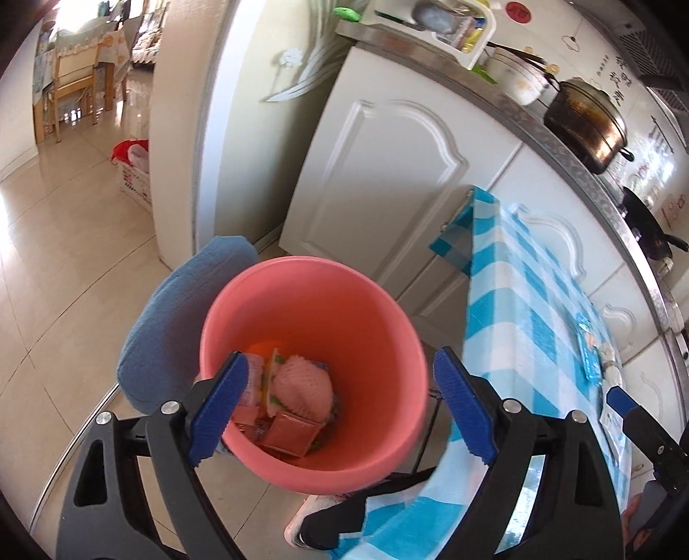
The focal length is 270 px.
Operator: Is the pink bucket at (315, 310) more than 21 in from where the picture was taken?
(1) No
(2) Yes
Robot: (1)
Operator: What depth does the camera see the square packet at (290, 437) at?
(1) 22 in
(2) 12 in
(3) 7 in
Robot: (2)
Operator: Report the point-to-point distance between the blue-grey cushion at (181, 319) and the pink bucket at (315, 310).
(1) 6 in
(2) 3 in
Robot: (1)
Operator: How far would I have to move to get from pixel (324, 241) to pixel (484, 443) in a straight line?
(1) 7 in
(2) 28 in
(3) 14 in
(4) 58 in
Robot: (2)
